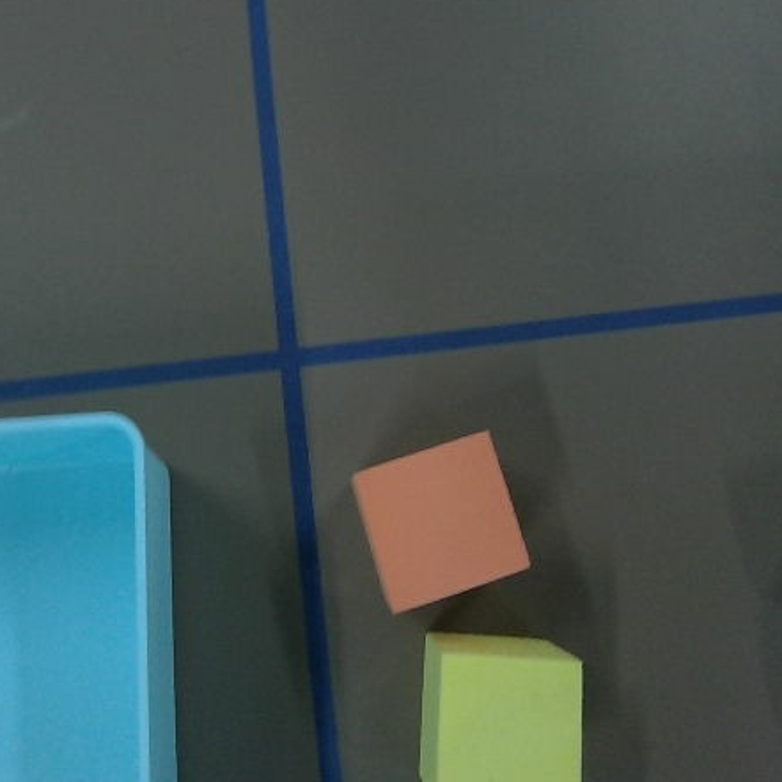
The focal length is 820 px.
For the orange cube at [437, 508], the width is 63 mm.
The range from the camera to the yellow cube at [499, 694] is 345 mm.
